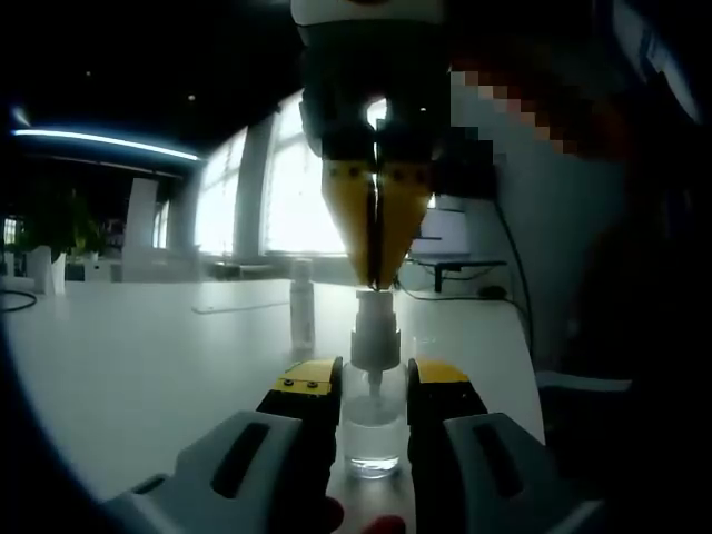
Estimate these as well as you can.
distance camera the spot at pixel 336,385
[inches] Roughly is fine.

That's 4 inches.

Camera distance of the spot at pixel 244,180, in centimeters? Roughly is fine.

Estimated at 241 centimeters.

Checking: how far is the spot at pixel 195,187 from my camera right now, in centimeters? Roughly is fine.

Estimated at 310 centimeters.

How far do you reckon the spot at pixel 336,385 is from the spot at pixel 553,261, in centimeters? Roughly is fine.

Close to 113 centimeters.

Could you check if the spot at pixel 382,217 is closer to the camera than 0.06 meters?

No

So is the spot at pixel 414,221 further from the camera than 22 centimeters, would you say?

No

